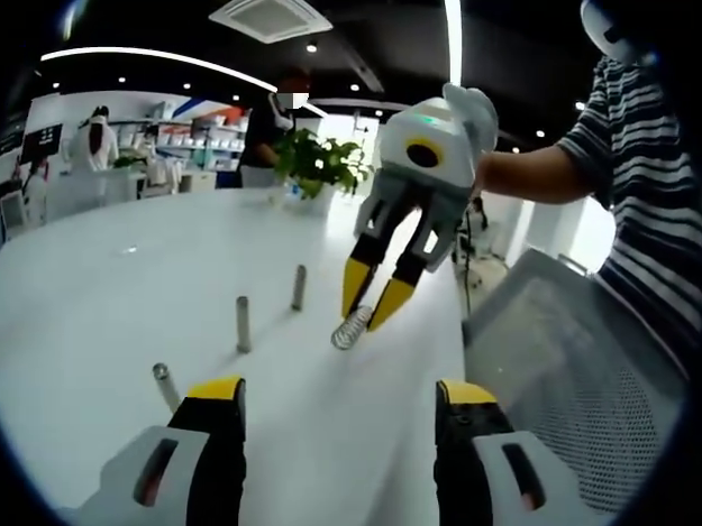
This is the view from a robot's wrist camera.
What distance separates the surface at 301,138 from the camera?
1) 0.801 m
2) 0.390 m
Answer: 1)
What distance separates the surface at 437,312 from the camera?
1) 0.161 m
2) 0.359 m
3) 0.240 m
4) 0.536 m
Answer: 2)
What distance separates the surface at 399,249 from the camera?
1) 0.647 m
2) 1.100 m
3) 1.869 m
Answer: 1)
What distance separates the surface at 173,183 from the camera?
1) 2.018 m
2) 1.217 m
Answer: 1)
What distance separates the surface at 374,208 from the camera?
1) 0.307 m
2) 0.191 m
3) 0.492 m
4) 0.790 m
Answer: 2)
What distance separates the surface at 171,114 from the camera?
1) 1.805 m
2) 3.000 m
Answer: 2)
